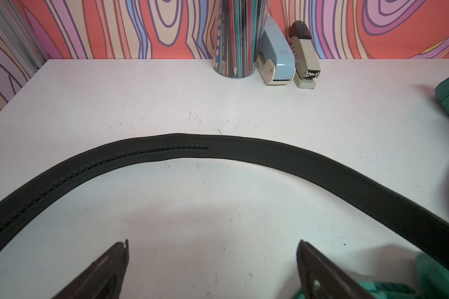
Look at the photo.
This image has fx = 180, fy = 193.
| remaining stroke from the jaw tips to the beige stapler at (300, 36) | 343mm |
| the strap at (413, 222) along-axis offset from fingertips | 42mm |
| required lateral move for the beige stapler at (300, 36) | right |
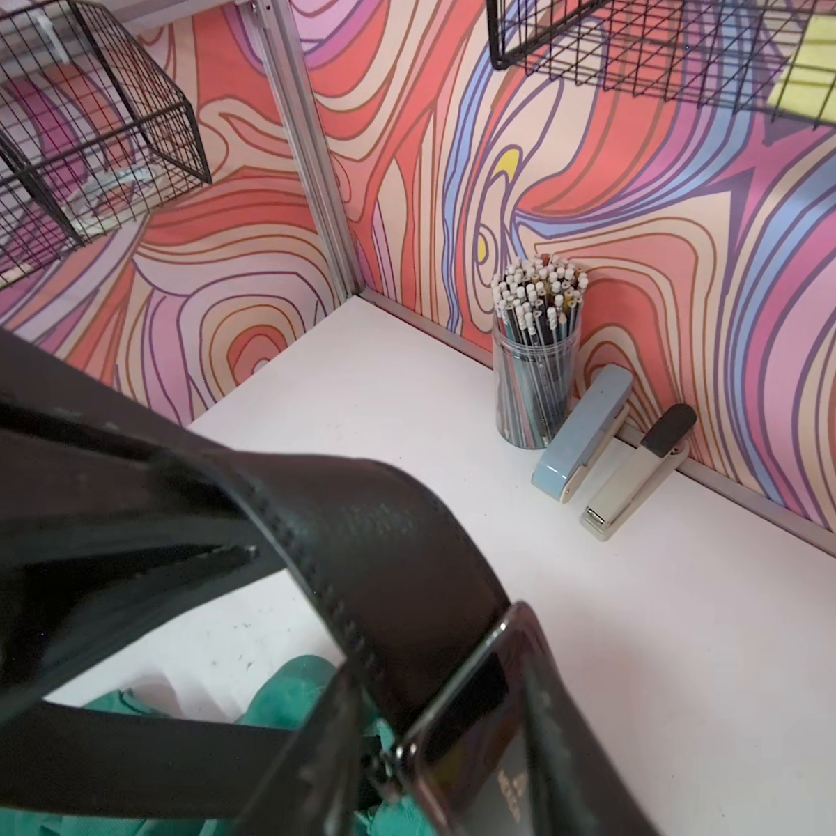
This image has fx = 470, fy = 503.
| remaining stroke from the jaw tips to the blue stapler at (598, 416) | 378mm |
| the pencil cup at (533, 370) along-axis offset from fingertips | 368mm |
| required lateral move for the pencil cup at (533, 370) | right |
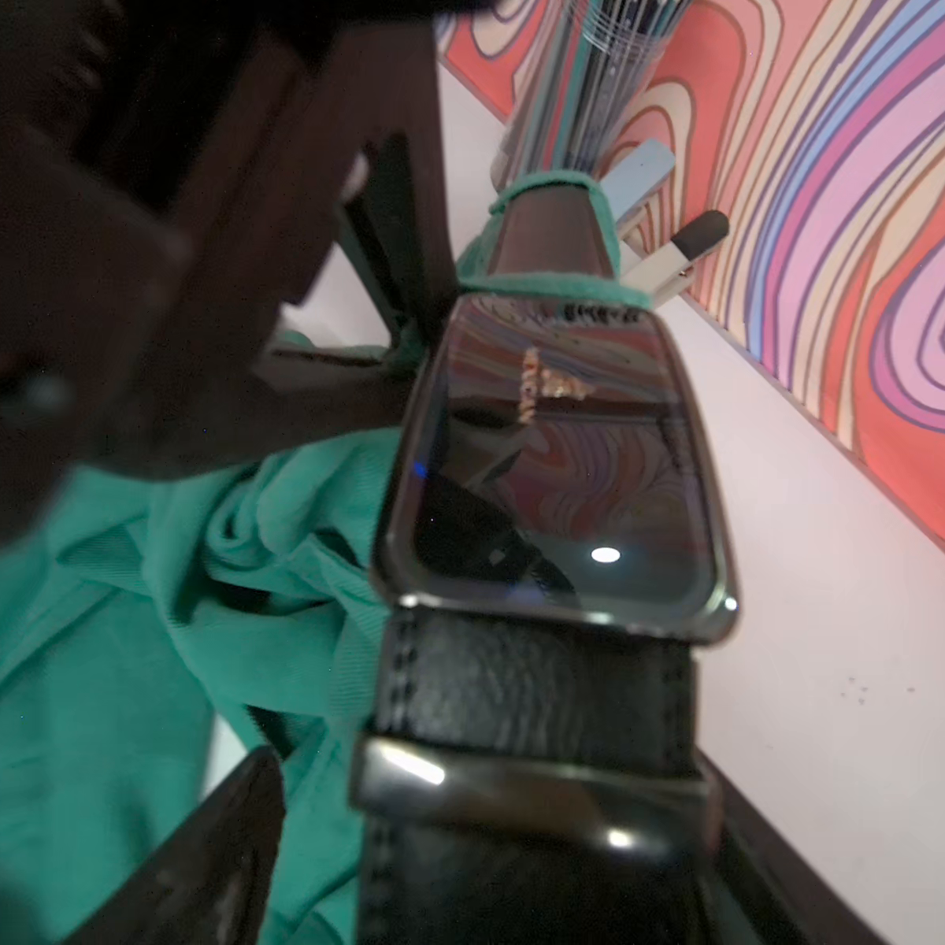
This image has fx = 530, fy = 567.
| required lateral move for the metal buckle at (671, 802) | right |
